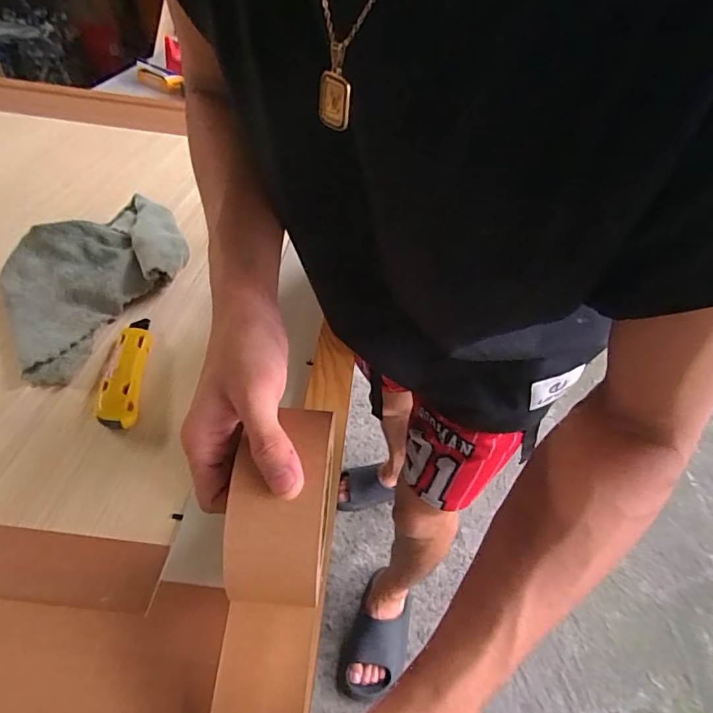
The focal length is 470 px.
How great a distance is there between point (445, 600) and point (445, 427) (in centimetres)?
74.5

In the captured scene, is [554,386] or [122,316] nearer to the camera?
[554,386]

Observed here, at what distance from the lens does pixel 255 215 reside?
1.118 feet

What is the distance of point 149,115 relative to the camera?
4.104 ft

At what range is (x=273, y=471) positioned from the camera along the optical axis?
236 mm

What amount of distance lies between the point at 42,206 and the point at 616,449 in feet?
2.581

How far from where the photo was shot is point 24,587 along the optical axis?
1.030 ft

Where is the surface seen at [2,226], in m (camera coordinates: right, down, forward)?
(-0.469, -0.172, 0.639)

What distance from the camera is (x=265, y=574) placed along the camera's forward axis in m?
0.241

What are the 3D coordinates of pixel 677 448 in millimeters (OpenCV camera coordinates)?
(182, 52, 266)

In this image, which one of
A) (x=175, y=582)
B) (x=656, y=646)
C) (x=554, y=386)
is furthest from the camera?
(x=656, y=646)

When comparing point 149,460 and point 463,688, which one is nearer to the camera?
point 463,688

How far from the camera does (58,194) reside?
2.386 ft

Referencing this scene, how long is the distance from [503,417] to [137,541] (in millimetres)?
354

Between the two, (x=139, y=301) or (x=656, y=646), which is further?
(x=656, y=646)

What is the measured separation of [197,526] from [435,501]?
0.335 metres

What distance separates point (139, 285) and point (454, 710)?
500 millimetres

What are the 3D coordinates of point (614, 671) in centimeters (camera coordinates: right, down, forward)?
(55.0, 67.1, 99.0)

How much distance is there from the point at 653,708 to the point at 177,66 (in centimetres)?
179.9

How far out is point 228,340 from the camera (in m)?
0.265

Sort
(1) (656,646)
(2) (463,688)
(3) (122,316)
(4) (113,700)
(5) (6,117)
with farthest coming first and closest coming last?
1. (1) (656,646)
2. (5) (6,117)
3. (3) (122,316)
4. (4) (113,700)
5. (2) (463,688)

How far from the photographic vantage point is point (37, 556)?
329 millimetres

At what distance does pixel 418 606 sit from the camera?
1.065m
